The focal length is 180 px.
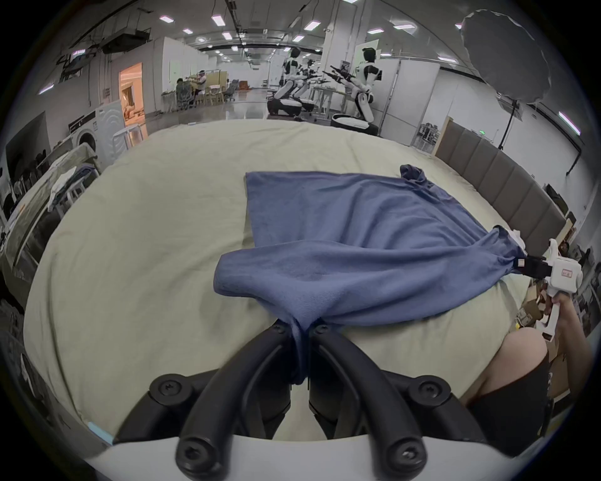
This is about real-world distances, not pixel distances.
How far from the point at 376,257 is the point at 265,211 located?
6.88 inches

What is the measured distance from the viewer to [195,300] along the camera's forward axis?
0.165 meters

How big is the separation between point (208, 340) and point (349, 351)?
0.139m

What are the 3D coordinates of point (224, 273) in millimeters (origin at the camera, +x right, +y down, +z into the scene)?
(-68, 29, 149)

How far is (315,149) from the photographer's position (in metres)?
0.520

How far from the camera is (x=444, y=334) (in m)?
0.166

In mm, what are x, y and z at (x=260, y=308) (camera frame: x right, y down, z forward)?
(-42, 70, 173)

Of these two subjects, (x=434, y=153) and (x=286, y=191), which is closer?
(x=286, y=191)

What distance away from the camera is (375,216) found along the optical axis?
10.67 inches

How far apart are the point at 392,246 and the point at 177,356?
11.25 inches

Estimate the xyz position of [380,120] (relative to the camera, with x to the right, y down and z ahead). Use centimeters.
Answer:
(162.4, -247.0, 284.4)

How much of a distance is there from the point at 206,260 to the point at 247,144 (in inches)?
16.91

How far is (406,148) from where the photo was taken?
2.975ft

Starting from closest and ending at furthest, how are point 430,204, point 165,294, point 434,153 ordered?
point 165,294, point 430,204, point 434,153

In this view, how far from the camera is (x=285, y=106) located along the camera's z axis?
9.614 feet

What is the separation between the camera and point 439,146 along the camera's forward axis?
1018mm

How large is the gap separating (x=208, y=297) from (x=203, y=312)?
1.7 cm

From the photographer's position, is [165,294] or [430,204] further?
[430,204]

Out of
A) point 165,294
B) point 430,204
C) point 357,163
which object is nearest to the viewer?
point 165,294

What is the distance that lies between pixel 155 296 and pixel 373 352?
25.1 centimetres

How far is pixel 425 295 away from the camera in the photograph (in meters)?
0.172

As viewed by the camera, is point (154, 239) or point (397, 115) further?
point (397, 115)

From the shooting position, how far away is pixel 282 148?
483mm
